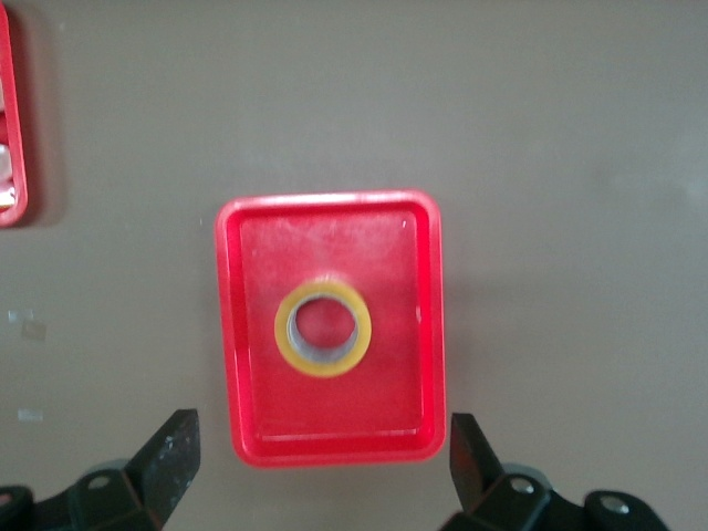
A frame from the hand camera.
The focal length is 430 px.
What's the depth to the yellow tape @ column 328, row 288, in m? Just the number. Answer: 0.490
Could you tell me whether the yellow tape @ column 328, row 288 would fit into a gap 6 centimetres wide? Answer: No.
